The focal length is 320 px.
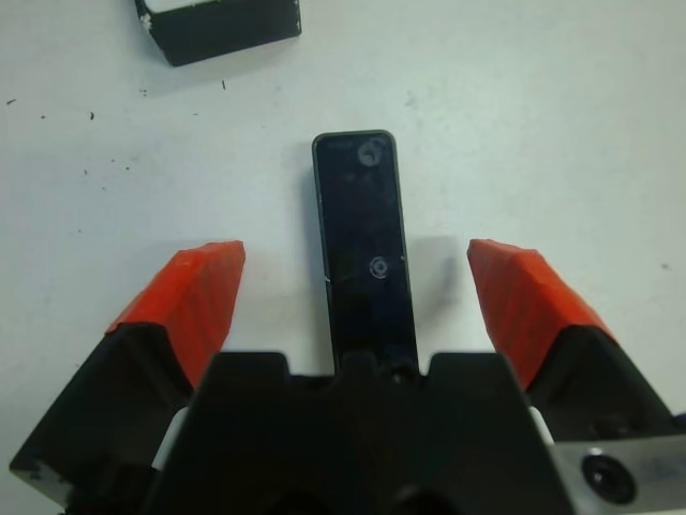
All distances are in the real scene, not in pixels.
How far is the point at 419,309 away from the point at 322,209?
5.4 centimetres

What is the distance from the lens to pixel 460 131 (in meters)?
0.12

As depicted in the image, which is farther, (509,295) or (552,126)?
(552,126)

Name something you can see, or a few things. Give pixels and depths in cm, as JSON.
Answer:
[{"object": "box", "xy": [220, 26], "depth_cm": 10.4}]

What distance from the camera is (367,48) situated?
0.396 feet

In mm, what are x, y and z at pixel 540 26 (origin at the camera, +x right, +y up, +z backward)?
(75, 101, -125)

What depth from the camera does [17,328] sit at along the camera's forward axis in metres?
0.11

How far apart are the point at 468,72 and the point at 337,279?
0.10m

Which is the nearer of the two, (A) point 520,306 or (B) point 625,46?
(A) point 520,306

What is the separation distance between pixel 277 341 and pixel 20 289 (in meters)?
0.10

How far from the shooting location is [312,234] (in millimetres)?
121

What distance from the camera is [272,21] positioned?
0.11m

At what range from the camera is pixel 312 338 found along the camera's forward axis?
0.398 feet

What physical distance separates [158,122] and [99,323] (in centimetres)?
7.6

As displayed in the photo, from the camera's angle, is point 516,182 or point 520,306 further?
point 516,182

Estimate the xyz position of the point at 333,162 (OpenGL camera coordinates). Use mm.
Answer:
(-6, 38, -105)

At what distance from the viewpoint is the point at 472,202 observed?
0.12 meters

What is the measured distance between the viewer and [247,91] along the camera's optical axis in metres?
0.12
